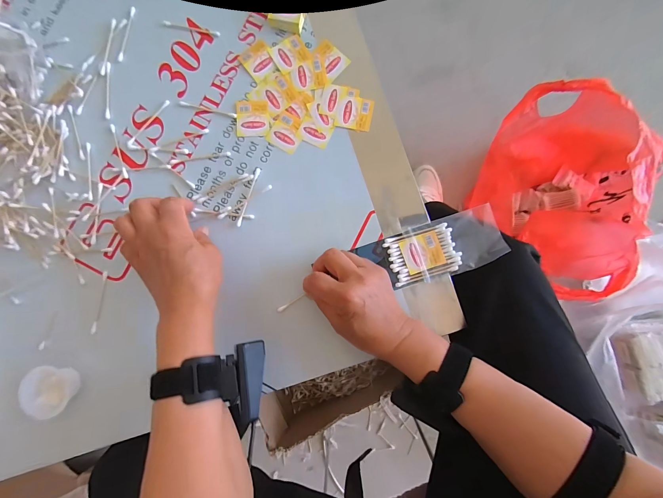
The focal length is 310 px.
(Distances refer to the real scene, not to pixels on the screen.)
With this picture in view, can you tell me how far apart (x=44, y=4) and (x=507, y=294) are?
667 millimetres

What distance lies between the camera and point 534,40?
0.932 meters

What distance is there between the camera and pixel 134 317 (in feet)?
1.226

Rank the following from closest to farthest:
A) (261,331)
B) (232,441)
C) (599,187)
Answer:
(232,441) < (261,331) < (599,187)

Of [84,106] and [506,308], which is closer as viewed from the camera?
[506,308]

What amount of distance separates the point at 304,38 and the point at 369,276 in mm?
306

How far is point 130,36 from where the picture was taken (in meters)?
0.388

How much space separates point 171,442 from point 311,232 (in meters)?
0.239

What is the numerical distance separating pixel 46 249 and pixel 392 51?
94.2 centimetres

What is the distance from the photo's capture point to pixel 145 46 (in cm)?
38.6

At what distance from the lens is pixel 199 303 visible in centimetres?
27.8

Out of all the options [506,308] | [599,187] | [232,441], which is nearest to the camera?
[232,441]

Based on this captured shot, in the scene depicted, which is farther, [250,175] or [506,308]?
[250,175]

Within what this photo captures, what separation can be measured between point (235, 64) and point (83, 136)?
20.6cm

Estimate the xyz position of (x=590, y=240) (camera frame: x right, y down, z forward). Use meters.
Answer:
(0.508, -0.017, 0.604)

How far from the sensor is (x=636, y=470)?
8.14 inches

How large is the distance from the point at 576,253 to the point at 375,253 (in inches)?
20.36

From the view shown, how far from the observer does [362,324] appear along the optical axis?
11.62 inches

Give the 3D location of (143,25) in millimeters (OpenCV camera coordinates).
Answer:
(-237, -281, 388)

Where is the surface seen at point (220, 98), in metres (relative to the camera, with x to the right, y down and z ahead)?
(-0.137, -0.185, 0.381)

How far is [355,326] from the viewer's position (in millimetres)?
295

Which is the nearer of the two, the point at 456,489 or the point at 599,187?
the point at 456,489

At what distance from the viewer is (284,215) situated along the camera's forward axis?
37.4 centimetres
